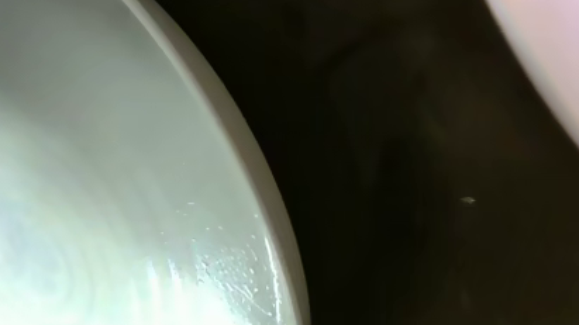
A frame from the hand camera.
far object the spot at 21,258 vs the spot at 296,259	spot at 21,258
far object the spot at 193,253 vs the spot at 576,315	spot at 193,253
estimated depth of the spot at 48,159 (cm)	11.7
